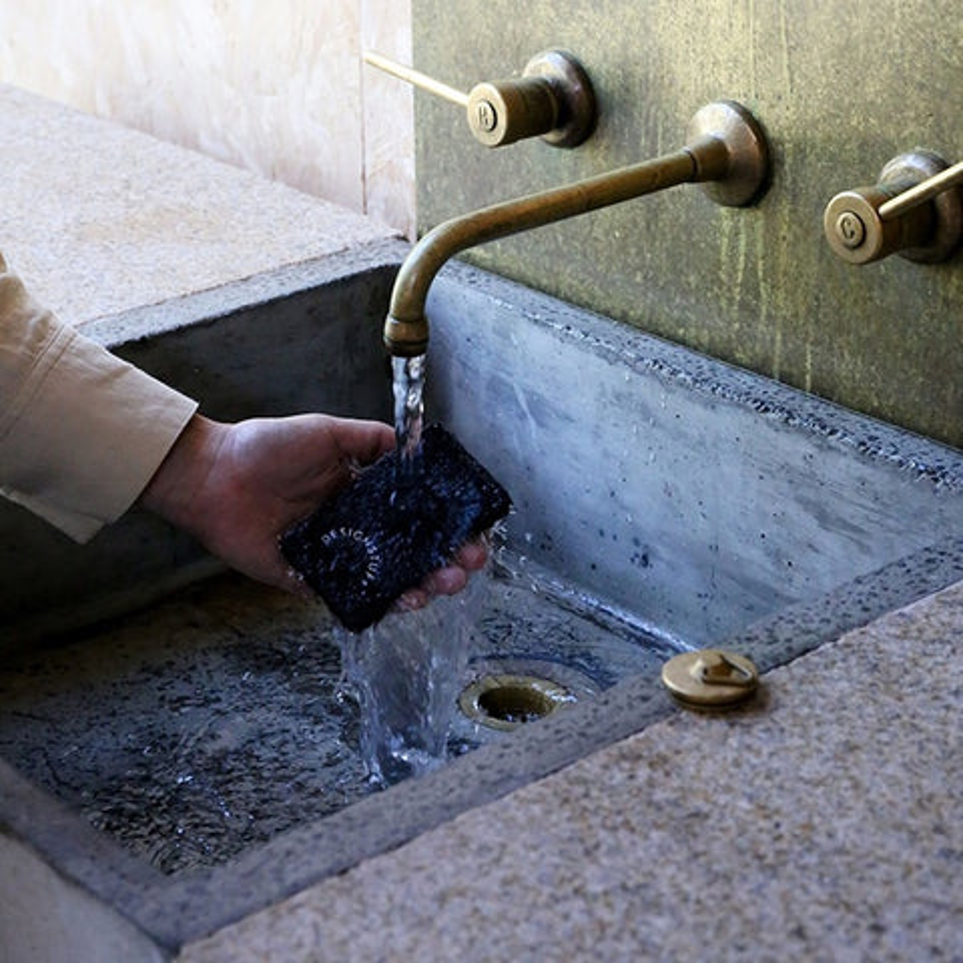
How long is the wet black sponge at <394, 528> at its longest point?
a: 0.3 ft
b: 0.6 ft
a
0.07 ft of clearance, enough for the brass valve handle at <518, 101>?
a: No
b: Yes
a
